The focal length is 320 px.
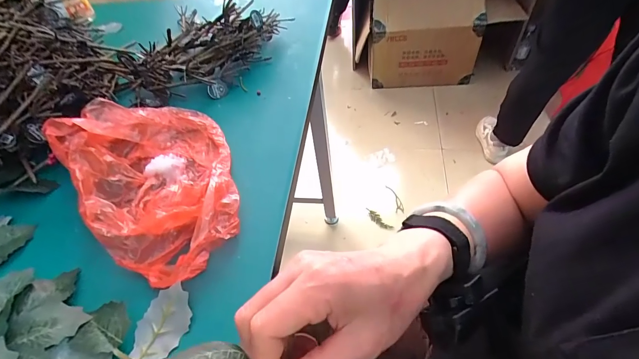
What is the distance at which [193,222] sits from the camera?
0.31m

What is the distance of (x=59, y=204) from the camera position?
352mm

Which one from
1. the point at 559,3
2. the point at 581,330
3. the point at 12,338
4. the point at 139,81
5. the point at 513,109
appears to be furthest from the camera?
the point at 513,109

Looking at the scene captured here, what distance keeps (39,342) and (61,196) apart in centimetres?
17.8

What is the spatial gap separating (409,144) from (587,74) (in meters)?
0.68

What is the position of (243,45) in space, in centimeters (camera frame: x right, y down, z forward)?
(-11.3, -19.9, 47.7)

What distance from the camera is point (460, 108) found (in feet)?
4.87

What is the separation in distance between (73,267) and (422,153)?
1.27 m

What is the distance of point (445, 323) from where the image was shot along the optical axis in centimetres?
23.1

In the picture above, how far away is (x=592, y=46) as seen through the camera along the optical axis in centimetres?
96.4

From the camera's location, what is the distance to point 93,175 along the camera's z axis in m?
0.34

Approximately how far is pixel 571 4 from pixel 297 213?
1.02 m

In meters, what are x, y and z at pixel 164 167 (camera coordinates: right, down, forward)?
(-0.176, -0.014, 0.365)

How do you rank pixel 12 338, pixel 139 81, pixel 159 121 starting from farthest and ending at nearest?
pixel 139 81
pixel 159 121
pixel 12 338

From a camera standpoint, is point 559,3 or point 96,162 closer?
point 96,162

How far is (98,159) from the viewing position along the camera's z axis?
0.34 meters

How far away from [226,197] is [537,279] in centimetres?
26.8

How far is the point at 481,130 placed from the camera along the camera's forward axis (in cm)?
136.9

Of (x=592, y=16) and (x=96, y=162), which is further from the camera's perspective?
(x=592, y=16)

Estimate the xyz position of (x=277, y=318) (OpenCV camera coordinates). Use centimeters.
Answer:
(-2.2, 7.2, 16.7)

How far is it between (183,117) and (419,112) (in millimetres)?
1265

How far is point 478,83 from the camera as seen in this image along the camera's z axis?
1.59 metres

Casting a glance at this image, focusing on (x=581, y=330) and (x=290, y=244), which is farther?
(x=290, y=244)
